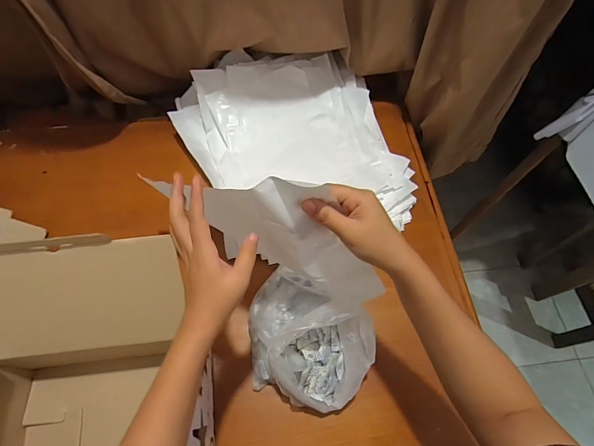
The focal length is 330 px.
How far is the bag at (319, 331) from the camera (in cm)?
48.9
